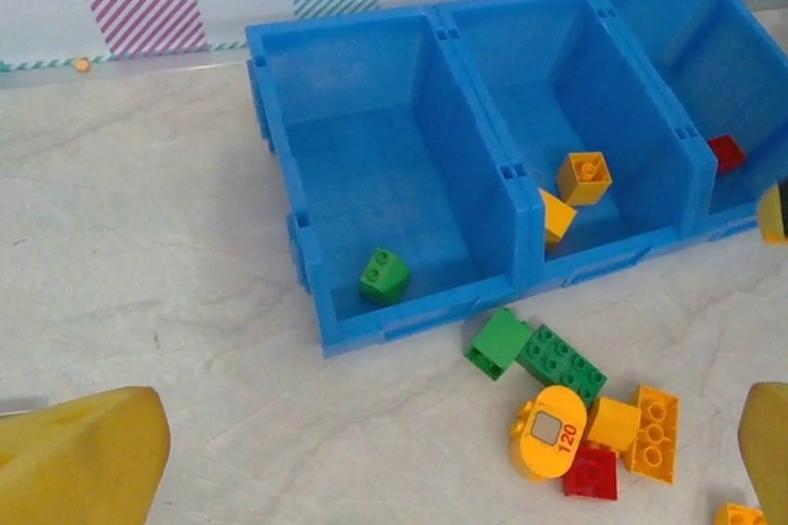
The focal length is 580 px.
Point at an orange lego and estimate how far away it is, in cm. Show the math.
Position in the image: (651, 457)
Edges: (647, 476), (663, 393)
Size in pixels = sqrt((663 - 647)**2 + (476 - 393)**2) = 85 px
Actual size ~ 6.1 cm
Depth = focal length * actual size / size in pixels = 580 * 6.1 / 85 = 41.6 cm
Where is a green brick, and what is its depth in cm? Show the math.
Position in the image: (499, 343)
Edges: (479, 366), (518, 319)
Size in pixels = sqrt((518 - 479)**2 + (366 - 319)**2) = 61 px
Actual size ~ 4.7 cm
Depth = focal length * actual size / size in pixels = 580 * 4.7 / 61 = 44.7 cm
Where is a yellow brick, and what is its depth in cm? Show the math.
Position in the image: (612, 425)
Edges: (588, 417), (637, 433)
Size in pixels = sqrt((637 - 588)**2 + (433 - 417)**2) = 52 px
Actual size ~ 3.6 cm
Depth = focal length * actual size / size in pixels = 580 * 3.6 / 52 = 40.2 cm
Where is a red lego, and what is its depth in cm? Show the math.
Position in the image: (593, 474)
Edges: (589, 444), (589, 496)
Size in pixels = 496 - 444 = 52 px
Actual size ~ 3.5 cm
Depth = focal length * actual size / size in pixels = 580 * 3.5 / 52 = 39.0 cm
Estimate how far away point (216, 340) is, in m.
0.417
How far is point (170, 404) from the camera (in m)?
0.391
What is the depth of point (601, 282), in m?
0.496
